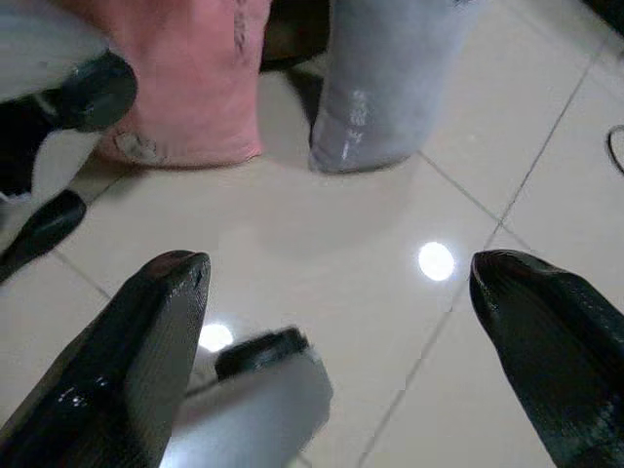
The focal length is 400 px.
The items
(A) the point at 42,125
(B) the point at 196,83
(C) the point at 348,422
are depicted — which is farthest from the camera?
(C) the point at 348,422

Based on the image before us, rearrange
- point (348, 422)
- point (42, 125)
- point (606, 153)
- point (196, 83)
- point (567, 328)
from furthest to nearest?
1. point (606, 153)
2. point (348, 422)
3. point (196, 83)
4. point (42, 125)
5. point (567, 328)

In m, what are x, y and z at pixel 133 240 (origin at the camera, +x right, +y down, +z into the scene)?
(-0.267, 0.017, 0.603)

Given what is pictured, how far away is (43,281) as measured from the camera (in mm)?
558

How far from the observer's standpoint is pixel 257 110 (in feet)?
2.385

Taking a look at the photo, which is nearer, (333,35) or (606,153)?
(333,35)

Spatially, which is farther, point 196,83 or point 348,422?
point 348,422

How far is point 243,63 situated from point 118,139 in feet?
0.719

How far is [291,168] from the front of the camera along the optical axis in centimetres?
70.7

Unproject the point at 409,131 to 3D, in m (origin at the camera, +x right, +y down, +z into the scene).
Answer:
(0.167, -0.164, 0.664)

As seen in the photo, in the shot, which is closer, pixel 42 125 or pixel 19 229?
pixel 42 125

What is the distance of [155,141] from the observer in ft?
1.883

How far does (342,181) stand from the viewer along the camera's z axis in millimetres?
727

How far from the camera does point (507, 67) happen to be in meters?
0.944

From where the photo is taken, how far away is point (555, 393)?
0.238 feet

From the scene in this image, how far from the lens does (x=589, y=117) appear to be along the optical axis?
3.171ft

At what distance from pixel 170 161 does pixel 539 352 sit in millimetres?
625

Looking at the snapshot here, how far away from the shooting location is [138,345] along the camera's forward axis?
2.55 inches

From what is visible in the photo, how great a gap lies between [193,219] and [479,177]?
1.905 feet

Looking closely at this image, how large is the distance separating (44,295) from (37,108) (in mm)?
293

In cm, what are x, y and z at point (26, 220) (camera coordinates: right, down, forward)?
(-36.3, -1.0, 51.1)

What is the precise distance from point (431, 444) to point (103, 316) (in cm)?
68.9
